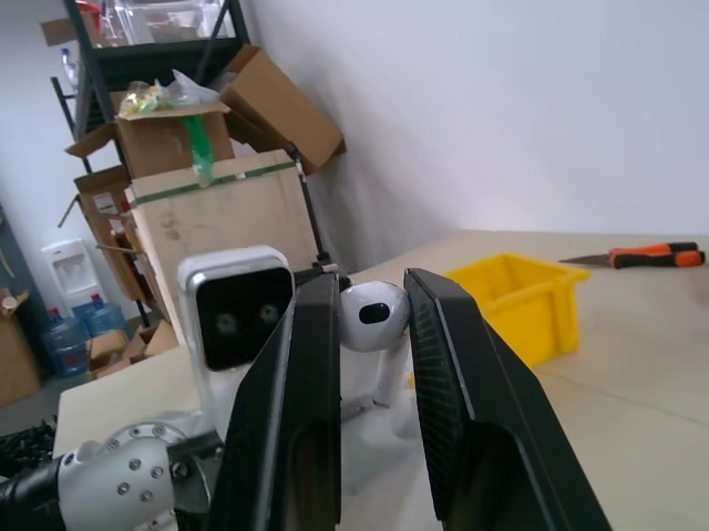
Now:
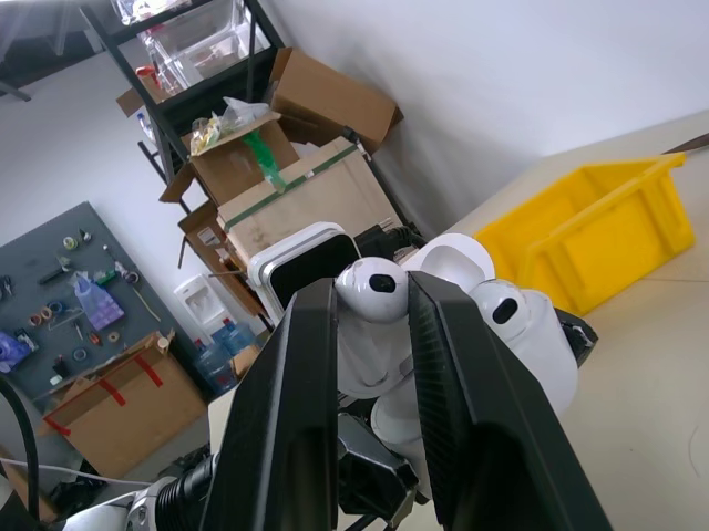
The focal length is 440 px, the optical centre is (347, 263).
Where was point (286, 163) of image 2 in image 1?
[220, 157]
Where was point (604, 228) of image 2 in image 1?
[516, 317]
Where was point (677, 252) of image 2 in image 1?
[565, 352]
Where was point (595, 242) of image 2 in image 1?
[506, 327]
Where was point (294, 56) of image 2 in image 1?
[258, 57]
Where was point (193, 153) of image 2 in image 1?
[121, 114]
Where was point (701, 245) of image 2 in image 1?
[583, 351]
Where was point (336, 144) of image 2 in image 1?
[275, 155]
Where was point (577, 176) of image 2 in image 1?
[497, 261]
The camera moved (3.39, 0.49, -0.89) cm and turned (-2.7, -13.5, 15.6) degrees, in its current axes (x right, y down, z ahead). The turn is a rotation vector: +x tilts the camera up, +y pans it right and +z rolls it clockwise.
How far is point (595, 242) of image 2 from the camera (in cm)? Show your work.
Same point in image 1: (506, 327)
Lens distortion: small
Without the rotation = (506, 327) rotated by (2.7, 13.5, -15.6) degrees = (645, 247)
Shift in x = 645 - 595 = 50 px
Pixels from centre = 645 - 347 = 298 px
Depth = (focal length * move right - pixels from centre * move ahead) / shift = (440 * 3.39 - 298 * (-0.89)) / 50 = (1491.6 - (-265.22)) / 50 = 1756.82 / 50 = 35.1 cm
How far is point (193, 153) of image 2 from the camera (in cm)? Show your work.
Same point in image 1: (121, 114)
Lens distortion: small
Without the rotation = (121, 114) rotated by (2.7, 13.5, -15.6) degrees = (206, 154)
Shift in x = 206 - 193 = 13 px
Pixels from centre = 206 - 347 = -141 px
Depth = (focal length * move right - pixels from centre * move ahead) / shift = (440 * 3.39 - (-141) * (-0.89)) / 13 = (1491.6 - 125.49) / 13 = 1366.11 / 13 = 105.1 cm
